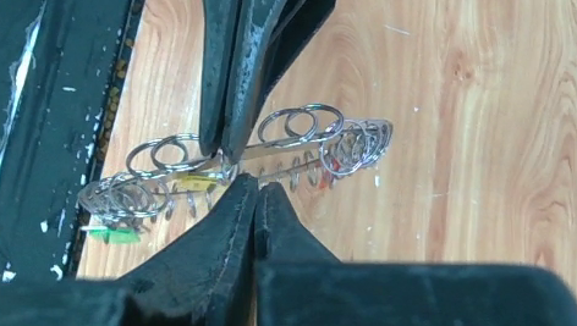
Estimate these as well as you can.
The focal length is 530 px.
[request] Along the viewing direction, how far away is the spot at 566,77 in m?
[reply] Maybe 0.46 meters.
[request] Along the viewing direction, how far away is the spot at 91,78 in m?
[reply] Maybe 0.40 meters.
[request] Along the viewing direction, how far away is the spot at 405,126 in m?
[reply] Maybe 0.44 meters.
